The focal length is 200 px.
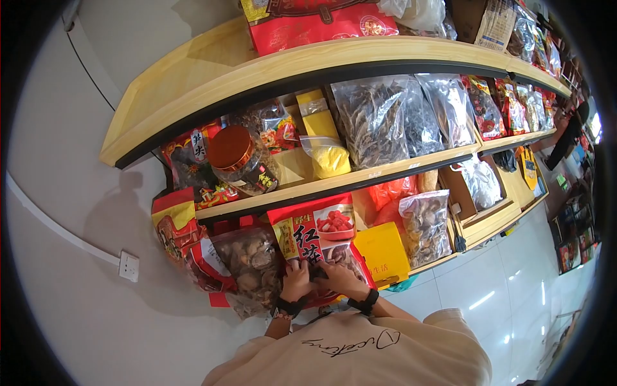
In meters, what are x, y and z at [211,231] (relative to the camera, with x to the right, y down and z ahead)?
(-0.438, 0.195, 0.825)

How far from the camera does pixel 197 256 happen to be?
54.3 centimetres

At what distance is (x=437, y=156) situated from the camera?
0.541 m

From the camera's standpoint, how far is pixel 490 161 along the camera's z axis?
2.334 ft

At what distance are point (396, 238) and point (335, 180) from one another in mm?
285

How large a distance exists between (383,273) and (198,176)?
0.684 meters

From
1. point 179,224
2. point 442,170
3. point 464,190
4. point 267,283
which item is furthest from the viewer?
point 442,170

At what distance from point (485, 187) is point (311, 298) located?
0.924 metres

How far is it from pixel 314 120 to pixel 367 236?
413 millimetres

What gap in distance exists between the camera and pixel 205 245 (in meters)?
0.606

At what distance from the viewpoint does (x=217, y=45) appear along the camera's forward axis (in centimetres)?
40.1

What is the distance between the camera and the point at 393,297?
114.6 cm

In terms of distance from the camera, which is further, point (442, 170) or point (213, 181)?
point (442, 170)

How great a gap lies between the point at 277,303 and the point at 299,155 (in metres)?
0.456

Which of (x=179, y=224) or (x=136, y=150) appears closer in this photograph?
(x=136, y=150)

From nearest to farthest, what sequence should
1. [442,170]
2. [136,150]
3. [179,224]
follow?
[136,150], [179,224], [442,170]

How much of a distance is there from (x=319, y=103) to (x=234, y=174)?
343 mm

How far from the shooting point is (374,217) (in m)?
0.903

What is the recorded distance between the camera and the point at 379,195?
0.830 m

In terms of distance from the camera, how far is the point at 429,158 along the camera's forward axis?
0.541 meters

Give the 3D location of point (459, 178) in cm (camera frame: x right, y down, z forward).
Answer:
(72.0, -4.9, 72.1)

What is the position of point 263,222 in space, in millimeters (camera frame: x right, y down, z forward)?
(-162, 124, 718)

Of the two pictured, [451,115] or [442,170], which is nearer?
[451,115]
